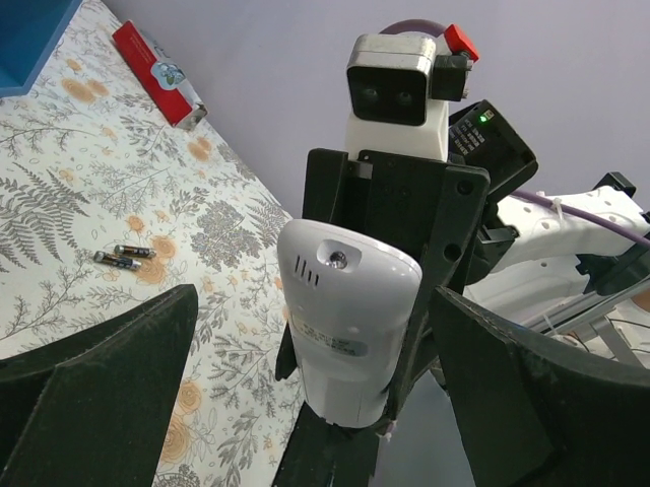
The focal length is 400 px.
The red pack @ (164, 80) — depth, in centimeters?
62.2 cm.
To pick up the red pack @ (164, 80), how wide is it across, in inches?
2.5 in.
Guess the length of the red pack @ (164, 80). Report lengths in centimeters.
18.9 cm.
